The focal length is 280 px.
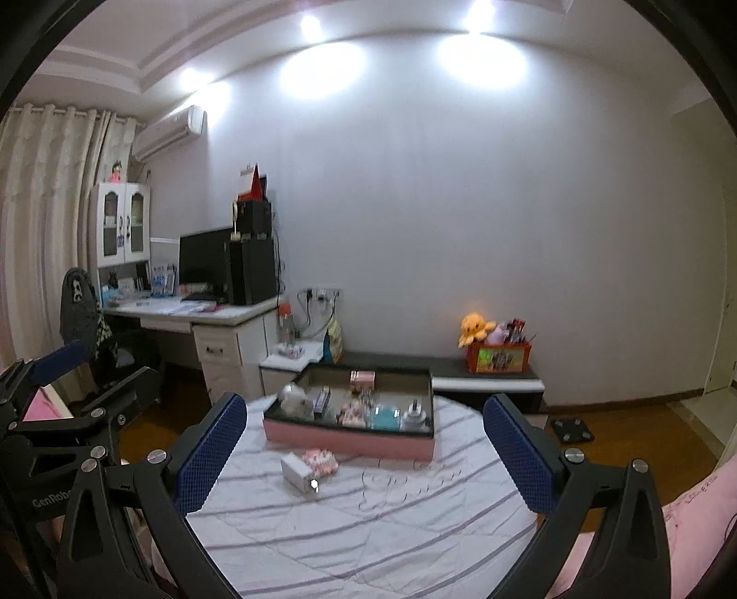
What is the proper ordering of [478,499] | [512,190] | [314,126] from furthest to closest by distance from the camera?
1. [314,126]
2. [512,190]
3. [478,499]

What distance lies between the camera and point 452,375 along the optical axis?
1.31 m

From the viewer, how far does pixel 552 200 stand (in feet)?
3.95

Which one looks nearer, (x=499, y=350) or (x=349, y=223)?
(x=499, y=350)

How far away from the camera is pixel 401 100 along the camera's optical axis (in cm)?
126.7

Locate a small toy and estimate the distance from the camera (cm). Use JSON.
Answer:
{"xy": [321, 461], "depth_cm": 35.7}

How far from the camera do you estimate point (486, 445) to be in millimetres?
393

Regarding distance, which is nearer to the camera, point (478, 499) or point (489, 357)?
point (478, 499)

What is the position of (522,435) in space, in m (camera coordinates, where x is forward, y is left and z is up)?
(0.076, -0.052, -0.039)

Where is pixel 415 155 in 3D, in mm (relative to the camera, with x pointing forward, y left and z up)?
(1332, -283, 854)

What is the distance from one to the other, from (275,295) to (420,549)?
1524mm

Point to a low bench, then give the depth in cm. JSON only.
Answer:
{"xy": [488, 376], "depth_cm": 127.0}

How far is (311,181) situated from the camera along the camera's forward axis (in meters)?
1.49

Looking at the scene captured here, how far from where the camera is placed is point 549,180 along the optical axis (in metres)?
1.18

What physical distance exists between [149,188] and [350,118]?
71.93 inches

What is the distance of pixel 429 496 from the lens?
307mm

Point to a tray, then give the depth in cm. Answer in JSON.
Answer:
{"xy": [349, 443], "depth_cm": 39.6}

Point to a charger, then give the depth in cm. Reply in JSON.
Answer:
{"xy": [298, 470], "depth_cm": 32.2}

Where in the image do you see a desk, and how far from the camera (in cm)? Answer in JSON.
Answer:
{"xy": [194, 318], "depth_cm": 123.1}

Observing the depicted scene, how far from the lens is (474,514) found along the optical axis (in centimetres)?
26.4

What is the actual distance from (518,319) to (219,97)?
2.58 meters

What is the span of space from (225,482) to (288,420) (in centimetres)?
14.2
